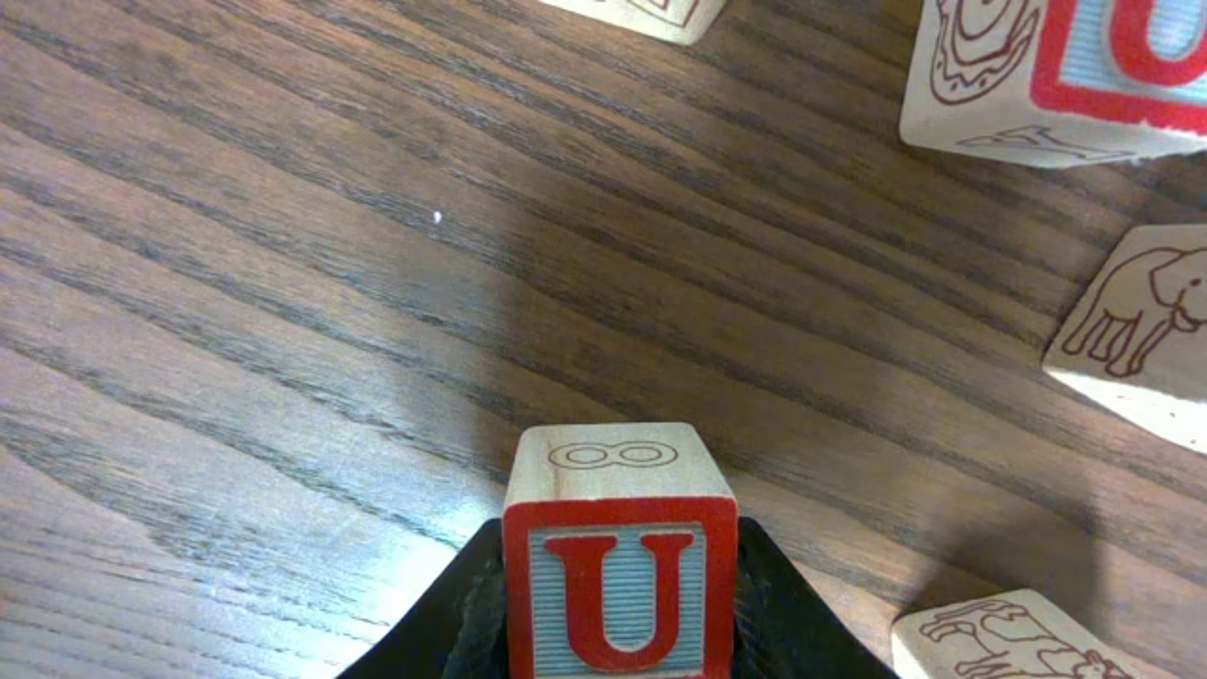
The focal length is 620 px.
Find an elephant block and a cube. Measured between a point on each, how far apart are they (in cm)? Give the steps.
Elephant block: at (1128, 346), depth ≈ 9.5 cm
Cube: at (623, 508), depth ≈ 7.5 cm
Gap in the image plane ≈ 8.2 cm
Depth gap = 9.5 − 7.5 = 2.0 cm
Total distance = √(gap in the image plane² + depth gap²) = √(8.2² + 2.0²) = 8.4 cm
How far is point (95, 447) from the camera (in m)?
0.103
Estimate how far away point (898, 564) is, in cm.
11.5
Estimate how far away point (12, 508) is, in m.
0.104
